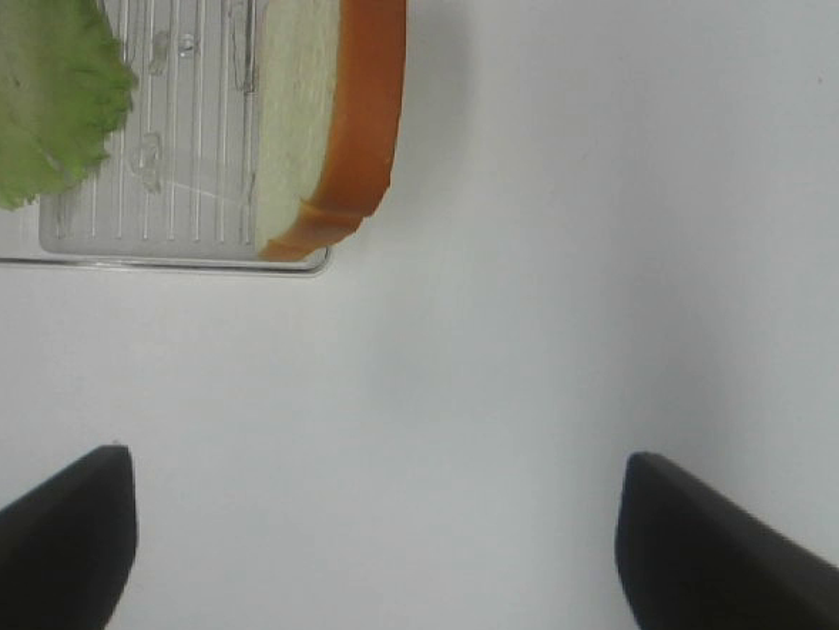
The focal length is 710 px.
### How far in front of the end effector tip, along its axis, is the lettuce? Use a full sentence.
The remaining forward travel before the fingers are even with the lettuce is 7.7 inches.

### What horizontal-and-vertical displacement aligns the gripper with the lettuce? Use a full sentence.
Pointing the fingers straight at the lettuce calls for a shift of 5.2 inches to the left and 2.3 inches up.

